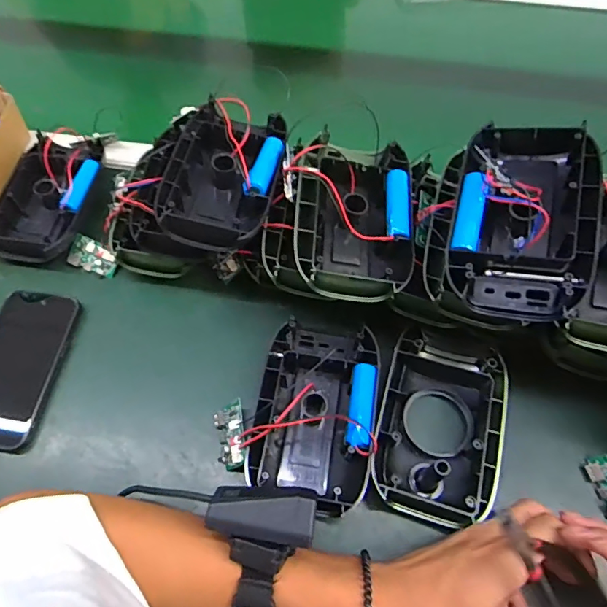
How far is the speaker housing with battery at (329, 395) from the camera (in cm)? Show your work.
Edges: (338, 334), (319, 516)
Physical size ≈ 15.6 cm
Size in pixels = √((338 − 319)² + (516 − 334)²) = 183 px
Focal length ≈ 480 px
Distance = focal length × physical size ÷ size in pixels = 480 × 15.6 ÷ 183 = 40.9 cm
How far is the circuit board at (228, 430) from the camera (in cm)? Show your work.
Edges: (228, 404), (235, 471)
Physical size ≈ 5.7 cm
Size in pixels = √((235 − 228)² + (471 − 404)²) = 67 px
Distance = focal length × physical size ÷ size in pixels = 480 × 5.7 ÷ 67 = 40.8 cm
